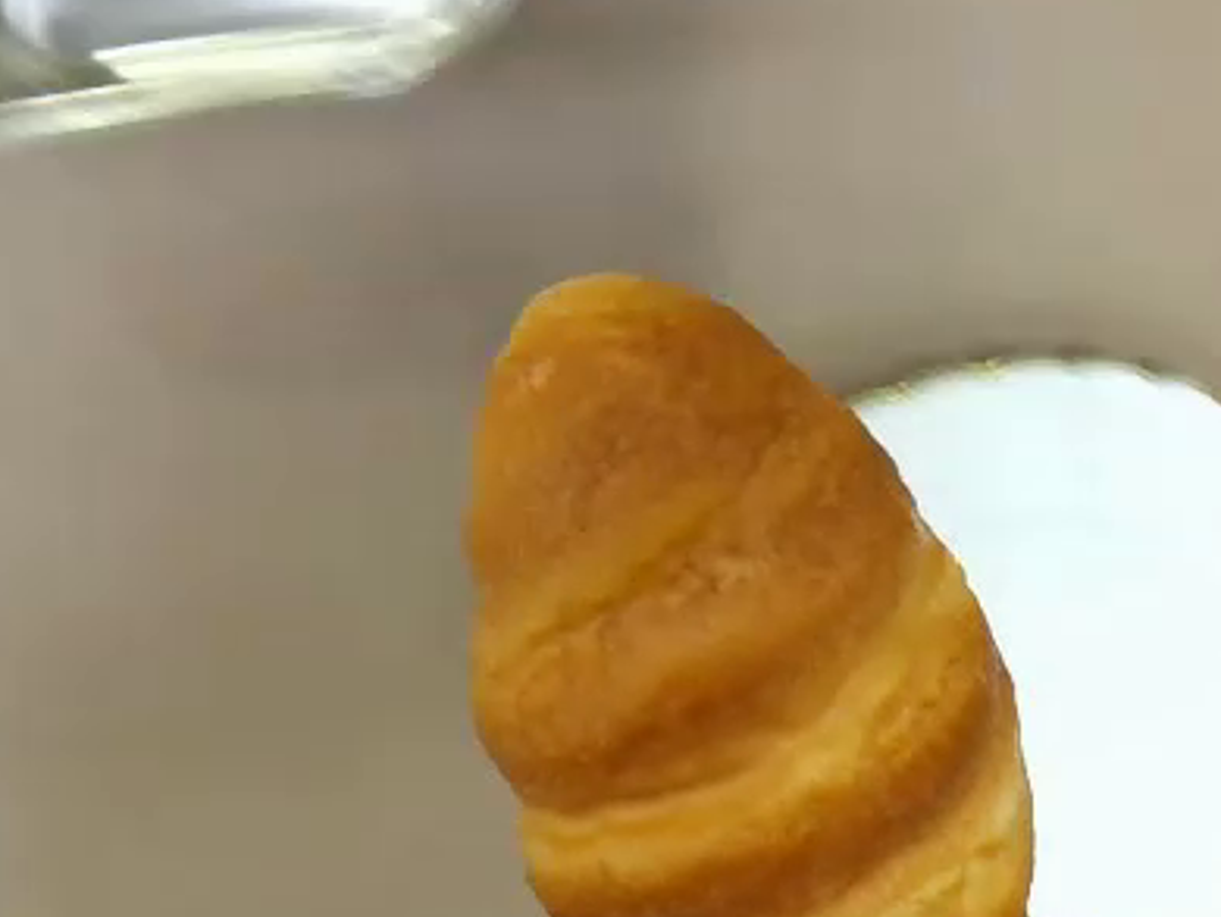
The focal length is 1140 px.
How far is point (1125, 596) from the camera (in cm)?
26.9
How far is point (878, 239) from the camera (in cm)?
23.8
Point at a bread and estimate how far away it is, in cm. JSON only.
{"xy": [749, 715], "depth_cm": 9.9}
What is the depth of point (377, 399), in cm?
23.8
